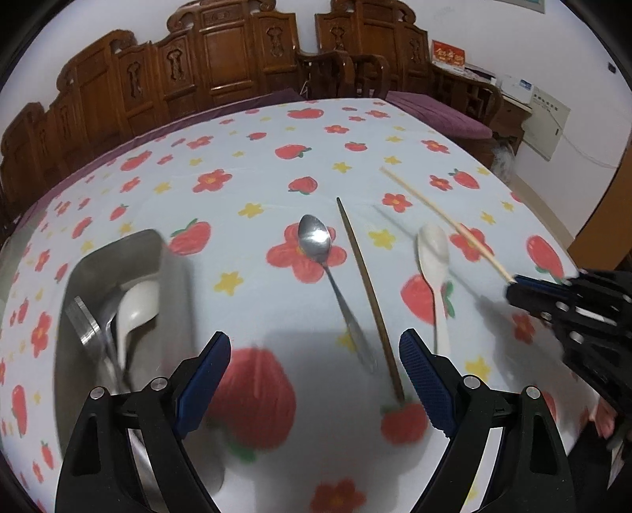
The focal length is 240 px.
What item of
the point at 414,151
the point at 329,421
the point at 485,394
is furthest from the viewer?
the point at 414,151

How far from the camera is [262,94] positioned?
91.7 cm

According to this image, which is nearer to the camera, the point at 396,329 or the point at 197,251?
the point at 396,329

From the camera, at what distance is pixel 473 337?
0.166 m

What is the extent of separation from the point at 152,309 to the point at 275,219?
0.148 meters

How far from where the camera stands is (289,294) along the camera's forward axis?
19.4 cm

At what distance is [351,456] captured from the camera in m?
0.121

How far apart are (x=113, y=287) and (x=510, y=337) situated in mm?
391

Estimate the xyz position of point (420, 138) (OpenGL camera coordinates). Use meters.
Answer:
(0.199, 0.247, -0.382)

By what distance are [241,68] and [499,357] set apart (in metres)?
1.297

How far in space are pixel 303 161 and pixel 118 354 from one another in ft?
1.034

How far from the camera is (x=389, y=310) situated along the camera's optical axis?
0.184 m

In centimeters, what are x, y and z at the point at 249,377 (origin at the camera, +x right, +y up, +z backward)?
(-4.7, -7.7, -15.4)

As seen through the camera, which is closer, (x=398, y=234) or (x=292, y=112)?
(x=398, y=234)

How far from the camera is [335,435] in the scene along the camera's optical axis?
131 mm

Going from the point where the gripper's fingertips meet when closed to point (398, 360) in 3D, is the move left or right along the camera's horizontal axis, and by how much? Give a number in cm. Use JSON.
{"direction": "right", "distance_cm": 6.0}

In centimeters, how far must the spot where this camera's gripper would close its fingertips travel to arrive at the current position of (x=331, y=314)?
5.4

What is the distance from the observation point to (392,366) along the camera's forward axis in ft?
0.518

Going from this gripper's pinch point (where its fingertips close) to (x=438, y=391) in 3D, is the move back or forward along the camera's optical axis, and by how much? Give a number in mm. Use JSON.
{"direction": "back", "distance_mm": 58}

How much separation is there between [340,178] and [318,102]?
14.82 inches

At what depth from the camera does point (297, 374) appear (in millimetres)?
156

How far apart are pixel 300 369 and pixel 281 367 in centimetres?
1.4

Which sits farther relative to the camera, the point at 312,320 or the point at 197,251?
the point at 197,251

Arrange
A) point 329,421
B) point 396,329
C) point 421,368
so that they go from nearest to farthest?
point 421,368
point 329,421
point 396,329

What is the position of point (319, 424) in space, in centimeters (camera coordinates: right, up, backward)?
(0.3, -10.2, -13.6)

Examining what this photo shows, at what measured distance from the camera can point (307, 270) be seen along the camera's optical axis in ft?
0.681

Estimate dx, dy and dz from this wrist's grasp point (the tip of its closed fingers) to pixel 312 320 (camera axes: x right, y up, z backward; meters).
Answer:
(-0.002, -0.004, -0.050)
